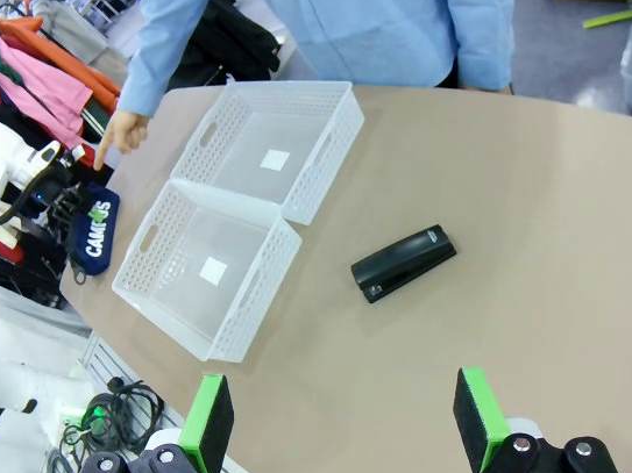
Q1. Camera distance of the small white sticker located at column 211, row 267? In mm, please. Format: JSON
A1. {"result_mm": 661}

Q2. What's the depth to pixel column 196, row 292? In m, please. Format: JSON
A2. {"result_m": 0.655}

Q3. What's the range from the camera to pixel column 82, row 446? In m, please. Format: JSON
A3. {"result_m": 0.785}

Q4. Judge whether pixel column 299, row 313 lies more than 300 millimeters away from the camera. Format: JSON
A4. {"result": true}

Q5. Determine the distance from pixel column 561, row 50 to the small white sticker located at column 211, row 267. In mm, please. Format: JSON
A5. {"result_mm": 1783}

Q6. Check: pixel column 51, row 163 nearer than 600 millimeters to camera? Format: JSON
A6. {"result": false}

